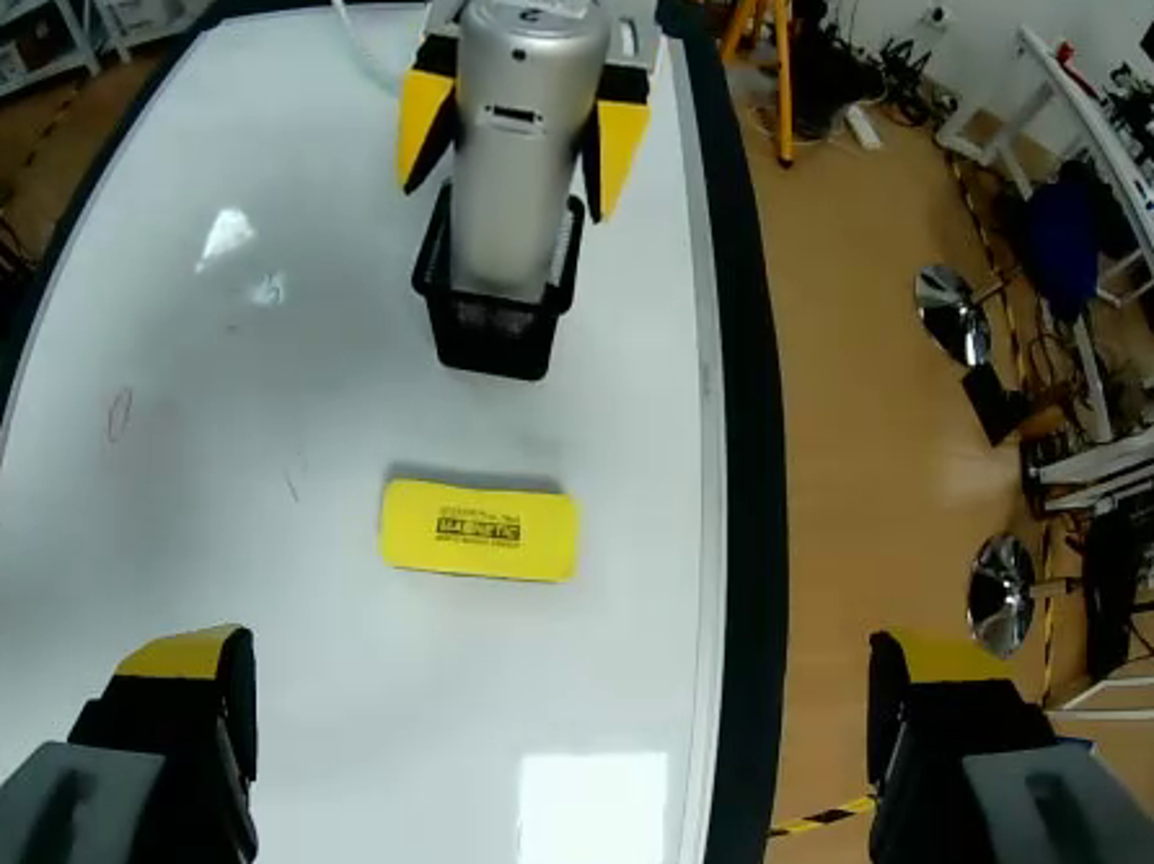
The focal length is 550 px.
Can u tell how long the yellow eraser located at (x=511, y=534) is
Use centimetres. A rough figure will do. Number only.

11

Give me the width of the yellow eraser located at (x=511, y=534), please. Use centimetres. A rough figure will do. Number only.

5

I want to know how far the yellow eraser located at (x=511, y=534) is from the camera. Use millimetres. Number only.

290

